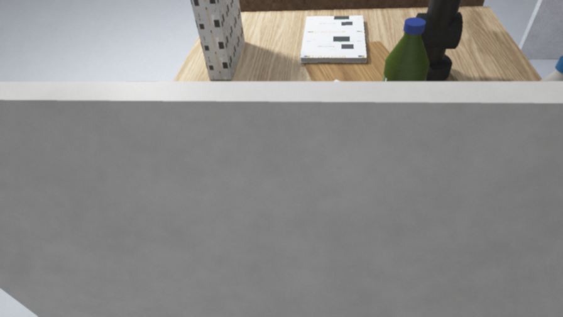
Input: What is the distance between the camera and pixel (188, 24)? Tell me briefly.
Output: About 255.3 cm from the camera.
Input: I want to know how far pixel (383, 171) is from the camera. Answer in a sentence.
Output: The depth is 23.1 cm.
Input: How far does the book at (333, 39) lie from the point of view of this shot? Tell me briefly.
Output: Approximately 95.1 cm.
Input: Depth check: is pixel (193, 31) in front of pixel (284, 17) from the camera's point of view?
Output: No
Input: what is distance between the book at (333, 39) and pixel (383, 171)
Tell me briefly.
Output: Close to 79.1 cm.
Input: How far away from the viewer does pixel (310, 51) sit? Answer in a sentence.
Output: Its depth is about 91.5 cm.
